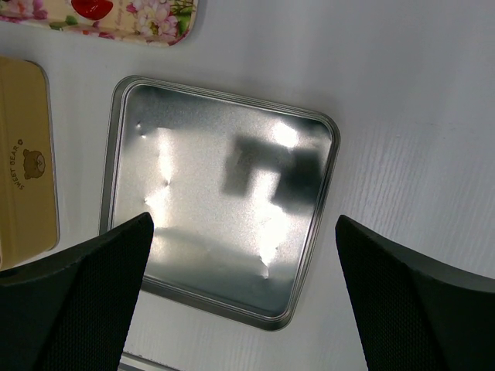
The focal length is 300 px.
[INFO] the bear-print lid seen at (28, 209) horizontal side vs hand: left
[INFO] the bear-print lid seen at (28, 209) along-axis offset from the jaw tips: 6.8 cm
